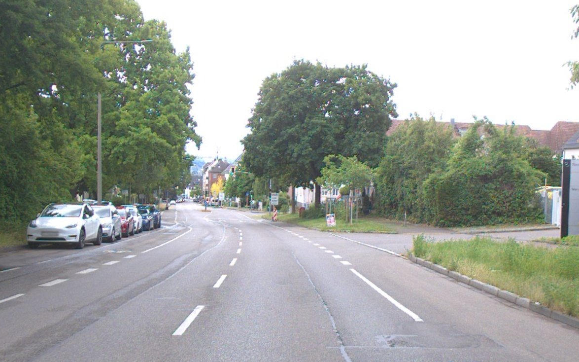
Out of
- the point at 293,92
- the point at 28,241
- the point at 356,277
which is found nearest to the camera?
the point at 356,277

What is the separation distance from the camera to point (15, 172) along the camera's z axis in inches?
1281

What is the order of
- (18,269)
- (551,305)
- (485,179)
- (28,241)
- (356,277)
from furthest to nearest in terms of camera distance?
1. (485,179)
2. (28,241)
3. (18,269)
4. (356,277)
5. (551,305)

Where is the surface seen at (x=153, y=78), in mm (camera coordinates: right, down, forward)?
(-10004, -7177, 59234)

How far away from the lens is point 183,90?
60635mm

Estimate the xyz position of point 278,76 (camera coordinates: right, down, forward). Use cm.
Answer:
(-105, -941, 7584)

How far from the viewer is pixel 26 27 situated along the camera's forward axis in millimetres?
22073

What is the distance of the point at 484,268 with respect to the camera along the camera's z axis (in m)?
17.6

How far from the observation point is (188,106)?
64.9 metres

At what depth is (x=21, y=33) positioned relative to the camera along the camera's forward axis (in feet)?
72.3

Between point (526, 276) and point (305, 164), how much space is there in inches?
2175

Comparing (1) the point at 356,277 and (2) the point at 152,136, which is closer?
(1) the point at 356,277

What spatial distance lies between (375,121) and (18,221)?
47120mm

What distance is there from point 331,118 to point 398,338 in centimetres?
6530

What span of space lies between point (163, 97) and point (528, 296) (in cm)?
4765

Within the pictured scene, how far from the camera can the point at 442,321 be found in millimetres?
11057

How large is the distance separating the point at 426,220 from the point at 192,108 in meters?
22.5

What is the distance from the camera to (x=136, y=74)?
59.4 metres

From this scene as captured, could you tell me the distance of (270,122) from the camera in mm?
70653

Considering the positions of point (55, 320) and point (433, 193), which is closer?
point (55, 320)

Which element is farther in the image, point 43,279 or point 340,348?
point 43,279

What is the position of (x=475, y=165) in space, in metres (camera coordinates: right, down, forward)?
(11.18, -0.85, 47.68)

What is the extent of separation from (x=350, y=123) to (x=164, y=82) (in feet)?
80.0
